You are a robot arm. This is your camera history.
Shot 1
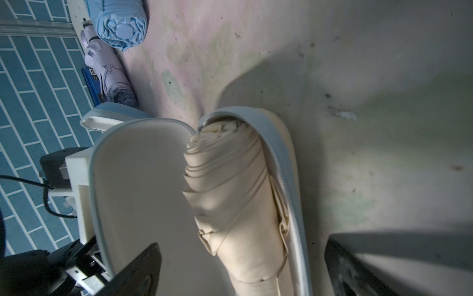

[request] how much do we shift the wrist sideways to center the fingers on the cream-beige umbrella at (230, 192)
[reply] left 0.2 in
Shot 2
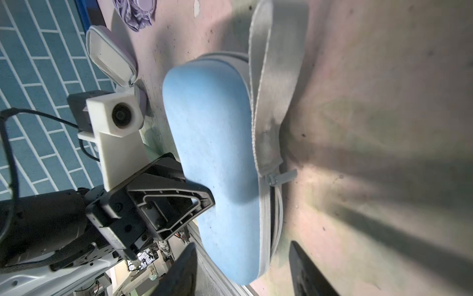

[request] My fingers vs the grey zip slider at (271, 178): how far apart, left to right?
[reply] right 0.7 in
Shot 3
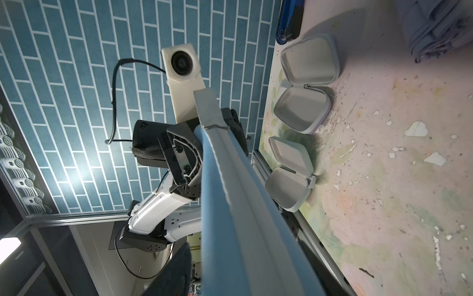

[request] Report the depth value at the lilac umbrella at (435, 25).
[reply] 5.9 in
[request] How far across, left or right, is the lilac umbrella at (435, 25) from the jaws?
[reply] right 6.9 in
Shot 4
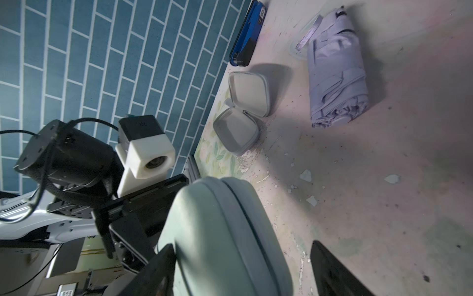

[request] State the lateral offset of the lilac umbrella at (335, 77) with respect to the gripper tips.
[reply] right 4.6 in
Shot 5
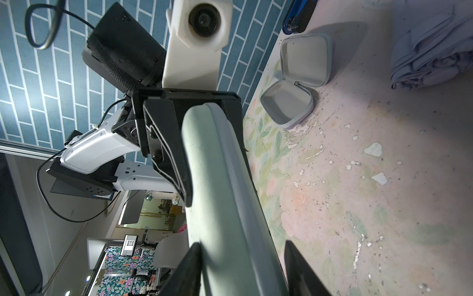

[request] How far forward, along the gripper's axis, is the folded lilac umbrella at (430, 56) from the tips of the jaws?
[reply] 4.6 in
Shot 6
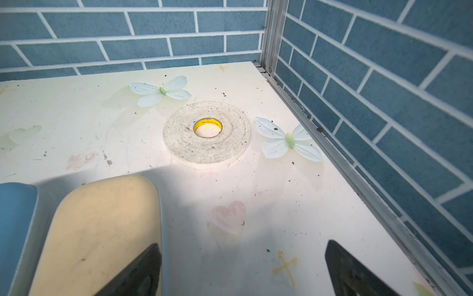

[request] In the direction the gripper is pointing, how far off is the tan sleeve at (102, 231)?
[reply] 0.8 in
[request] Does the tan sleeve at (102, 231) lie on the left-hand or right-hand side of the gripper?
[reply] left
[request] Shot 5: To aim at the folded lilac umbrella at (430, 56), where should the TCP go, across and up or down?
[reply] right 7.0 in / up 3.7 in
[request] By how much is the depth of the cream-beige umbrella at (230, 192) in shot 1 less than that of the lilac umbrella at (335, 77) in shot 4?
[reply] 4.9 in
